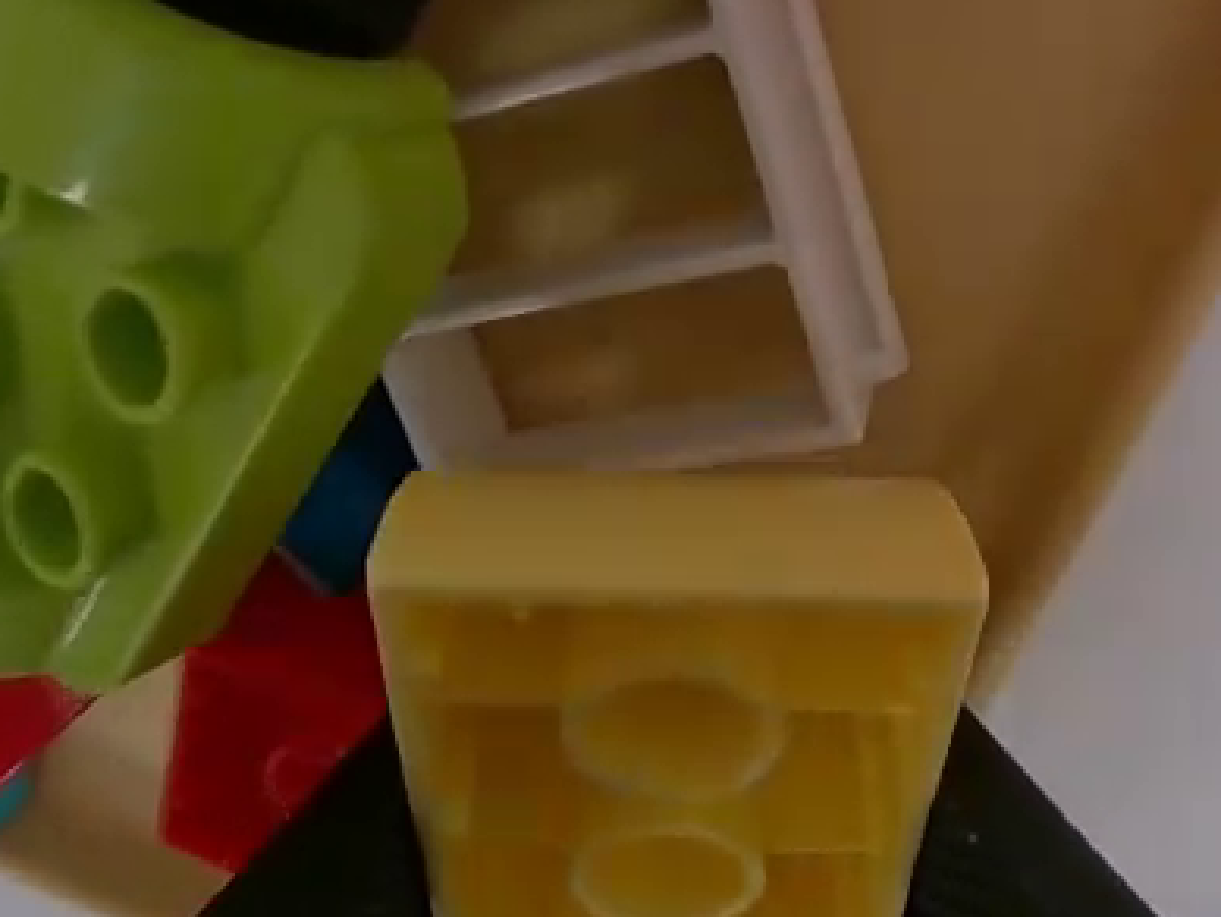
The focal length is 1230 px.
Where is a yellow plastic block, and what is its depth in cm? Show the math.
Position in the image: (676, 689)
Edges: (400, 745), (943, 745)
Size in pixels = 943 − 400 = 543 px
Real size ≈ 3.2 cm
Distance = focal length × real size ÷ size in pixels = 1230 × 3.2 ÷ 543 = 7.2 cm
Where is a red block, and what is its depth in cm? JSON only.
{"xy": [277, 701], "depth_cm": 11.2}
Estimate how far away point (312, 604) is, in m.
0.11
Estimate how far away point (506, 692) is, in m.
0.07
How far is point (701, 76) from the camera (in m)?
0.10
